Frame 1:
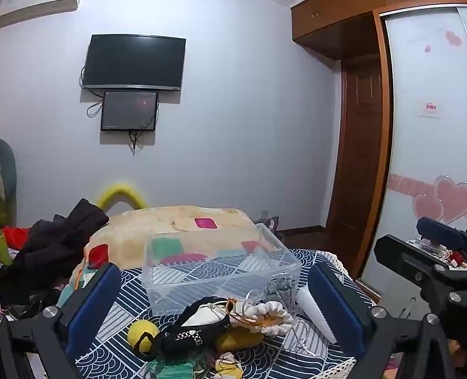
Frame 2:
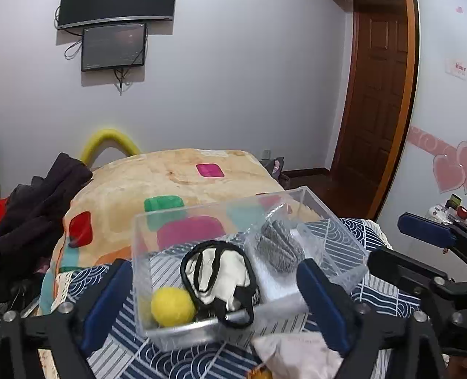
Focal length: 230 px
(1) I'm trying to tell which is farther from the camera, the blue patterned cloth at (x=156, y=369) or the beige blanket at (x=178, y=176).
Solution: The beige blanket, it's more distant.
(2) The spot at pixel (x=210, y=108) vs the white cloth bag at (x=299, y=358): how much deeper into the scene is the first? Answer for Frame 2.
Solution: 141 cm behind.
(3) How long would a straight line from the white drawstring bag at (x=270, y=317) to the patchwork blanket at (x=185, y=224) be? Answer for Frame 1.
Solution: My estimate is 72 cm.
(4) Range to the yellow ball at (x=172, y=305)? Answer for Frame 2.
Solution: 20 cm or so.
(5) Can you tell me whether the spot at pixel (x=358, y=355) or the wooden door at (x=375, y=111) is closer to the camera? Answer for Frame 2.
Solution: It's the spot at pixel (x=358, y=355).
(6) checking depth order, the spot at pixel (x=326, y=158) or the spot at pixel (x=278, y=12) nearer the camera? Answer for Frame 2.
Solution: The closer one is the spot at pixel (x=278, y=12).
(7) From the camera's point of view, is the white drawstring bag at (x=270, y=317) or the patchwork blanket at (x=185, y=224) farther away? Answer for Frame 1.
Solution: The patchwork blanket is further.
